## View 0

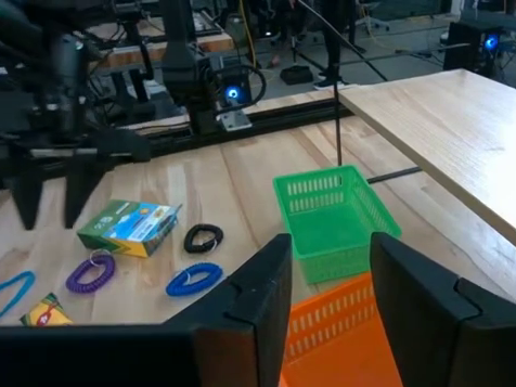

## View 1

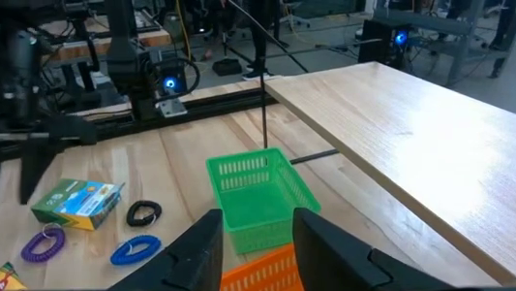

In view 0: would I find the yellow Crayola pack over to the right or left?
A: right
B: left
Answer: B
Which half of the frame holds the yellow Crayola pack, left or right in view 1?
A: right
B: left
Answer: B
